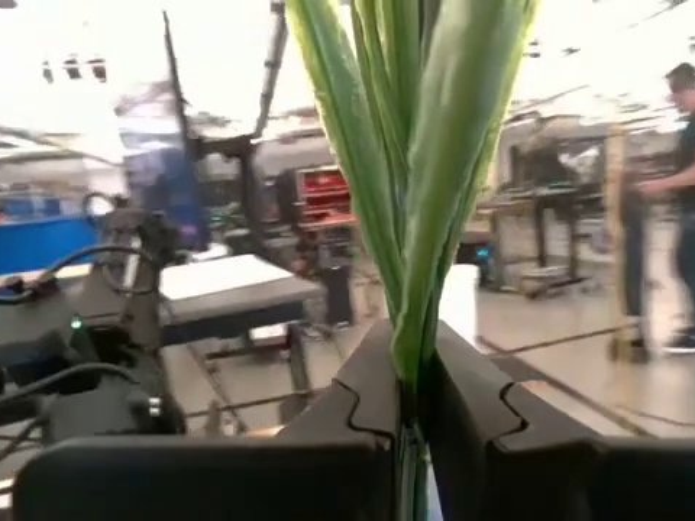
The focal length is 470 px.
how far away is the point at <629, 330> from the point at <527, 204>
Answer in metres. Reply in plain English.
Measured point to point, the point at <527, 204> and the point at <629, 330> are 1.35 m apart.
Work out whether the point at <535, 83> or the point at <377, 424> is the more distant one. Reply in plain English.
Measured from the camera, the farther of the point at <535, 83> and the point at <377, 424> is the point at <535, 83>.
How far is the point at <601, 369> from me, looking through this camera (metres)? Reply in plain English.
The depth of the point at <601, 369> is 2.71 m.
Find the depth of the point at <681, 374>. Answer in metres. Reply in plain English.
The point at <681, 374> has a depth from the camera of 2.54 m.
Find the distance between the point at <571, 213> and the camera. Answer in metres. Reply in plain English.
The z-distance from the camera to the point at <571, 213> is 3.91 m.
